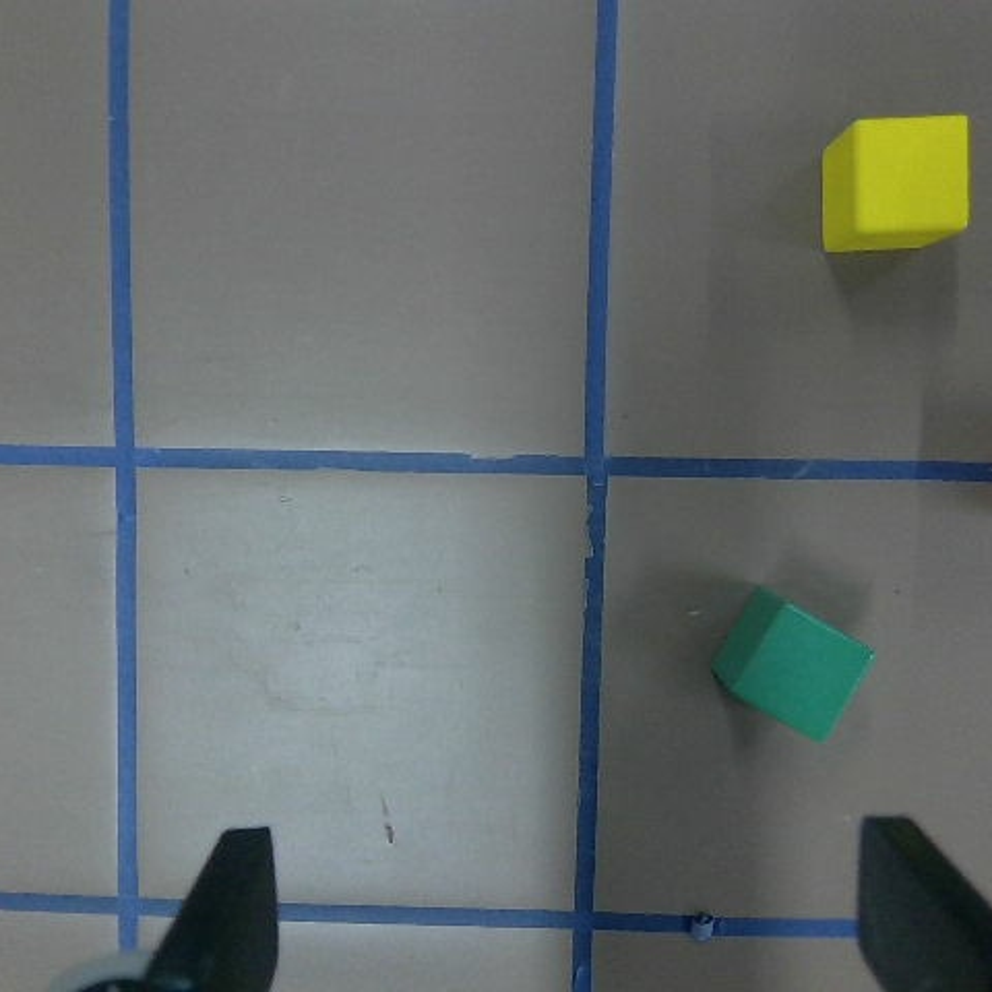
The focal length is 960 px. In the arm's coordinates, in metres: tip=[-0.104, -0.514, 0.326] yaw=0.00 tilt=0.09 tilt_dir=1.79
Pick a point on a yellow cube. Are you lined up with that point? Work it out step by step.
Yellow cube: pixel (895, 170)
Where the gripper would land: (527, 593)
Offset right in the picture ≈ 0.163 m
Offset up in the picture ≈ 0.191 m
Picture right, in the arm's axes = (cos(yaw), sin(yaw)) = (cos(0.00), sin(0.00)) = (1.000, 0.000)
Picture up, in the arm's axes = (-sin(yaw), cos(yaw)) = (0.000, 1.000)
Move = offset right * picture right + offset up * picture up = 0.163 * (1.000, 0.000) + 0.191 * (0.000, 1.000) = (0.163, 0.191) m
Target = tip + move = (-0.104, -0.514) + (0.163, 0.191) = (0.059, -0.323) m
Distance to move = sqrt(0.163^2 + 0.191^2) = 0.251 m
Lined up (within 0.02 m)? 0.251 >= 0.02, so no
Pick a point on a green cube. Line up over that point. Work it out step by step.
Green cube: pixel (784, 662)
Where the gripper would land: (527, 593)
Offset right in the picture ≈ 0.115 m
Offset up in the picture ≈ -0.026 m
Picture right, in the arm's axes = (cos(yaw), sin(yaw)) = (cos(0.00), sin(0.00)) = (1.000, 0.000)
Picture up, in the arm's axes = (-sin(yaw), cos(yaw)) = (0.000, 1.000)
Move = offset right * picture right + offset up * picture up = 0.115 * (1.000, 0.000) + (-0.026) * (0.000, 1.000) = (0.115, -0.026) m
Target = tip + move = (-0.104, -0.514) + (0.115, -0.026) = (0.011, -0.540) m
Distance to move = sqrt(0.115^2 + (-0.026)^2) = 0.118 m
Already lined up (within 0.02 m)? 0.118 >= 0.02, so no
